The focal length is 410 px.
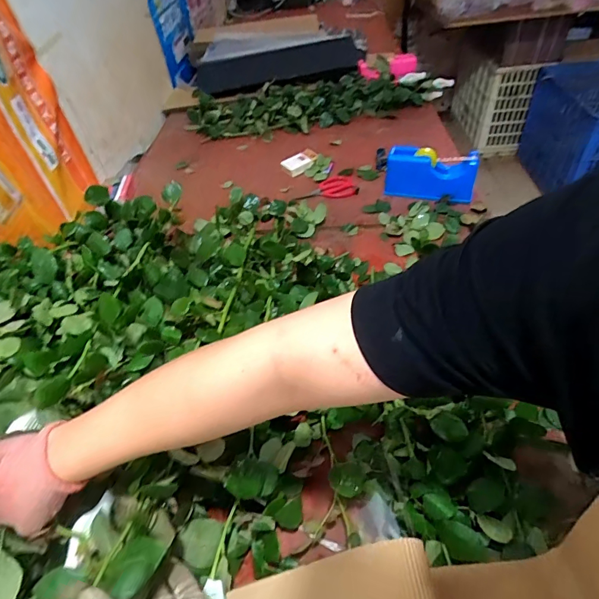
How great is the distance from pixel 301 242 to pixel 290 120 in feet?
2.416

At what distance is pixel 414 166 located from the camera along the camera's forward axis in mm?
962

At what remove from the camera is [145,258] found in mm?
715

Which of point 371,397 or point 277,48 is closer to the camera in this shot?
point 371,397

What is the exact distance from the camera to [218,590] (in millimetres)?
433

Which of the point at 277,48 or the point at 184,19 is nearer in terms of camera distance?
the point at 277,48

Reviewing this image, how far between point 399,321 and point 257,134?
4.135ft

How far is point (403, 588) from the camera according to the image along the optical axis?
0.314 m

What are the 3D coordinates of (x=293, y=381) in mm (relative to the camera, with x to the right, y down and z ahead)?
(-4, 58, 291)

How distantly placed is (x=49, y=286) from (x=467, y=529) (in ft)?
2.032

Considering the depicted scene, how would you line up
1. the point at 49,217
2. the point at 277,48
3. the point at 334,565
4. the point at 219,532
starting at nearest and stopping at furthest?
the point at 334,565, the point at 219,532, the point at 49,217, the point at 277,48

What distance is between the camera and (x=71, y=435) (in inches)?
13.94

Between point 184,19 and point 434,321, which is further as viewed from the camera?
point 184,19

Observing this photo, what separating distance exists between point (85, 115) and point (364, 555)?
1.186 meters

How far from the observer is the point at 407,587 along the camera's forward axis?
0.314m

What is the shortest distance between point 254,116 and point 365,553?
1.440 metres

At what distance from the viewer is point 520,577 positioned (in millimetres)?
385

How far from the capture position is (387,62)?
163.5 centimetres

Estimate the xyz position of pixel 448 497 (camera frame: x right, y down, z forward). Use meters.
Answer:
(0.159, 0.211, 0.438)

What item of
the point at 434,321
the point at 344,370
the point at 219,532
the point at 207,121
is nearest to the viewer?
the point at 434,321

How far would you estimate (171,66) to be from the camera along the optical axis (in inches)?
73.37

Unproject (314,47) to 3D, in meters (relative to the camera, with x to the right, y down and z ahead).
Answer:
(0.064, -1.073, 1.750)

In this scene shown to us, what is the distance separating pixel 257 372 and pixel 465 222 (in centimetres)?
76.5
